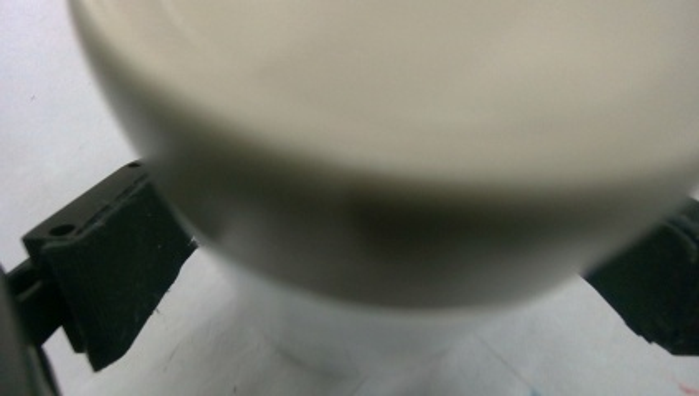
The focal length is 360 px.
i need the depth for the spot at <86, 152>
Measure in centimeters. 15.5 cm
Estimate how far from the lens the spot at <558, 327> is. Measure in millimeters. 130 mm
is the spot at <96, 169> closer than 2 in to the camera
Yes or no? no
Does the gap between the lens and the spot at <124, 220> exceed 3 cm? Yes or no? yes
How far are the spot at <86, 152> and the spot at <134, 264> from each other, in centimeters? 12.1 cm
